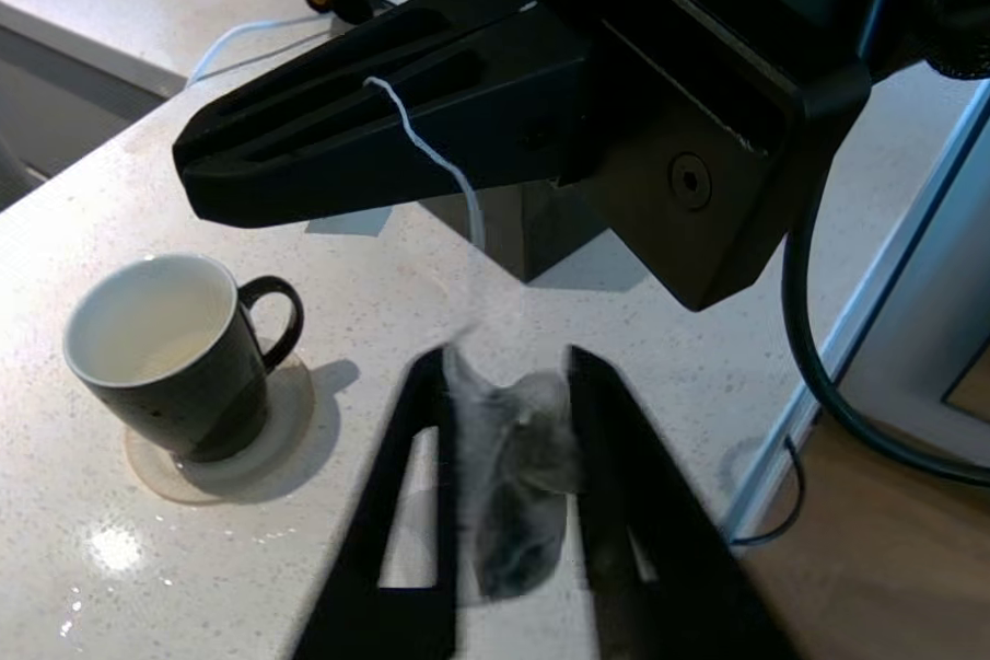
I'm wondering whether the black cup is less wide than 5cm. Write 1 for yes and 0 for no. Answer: 0
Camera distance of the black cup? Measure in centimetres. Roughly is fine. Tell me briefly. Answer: Estimated at 38cm.
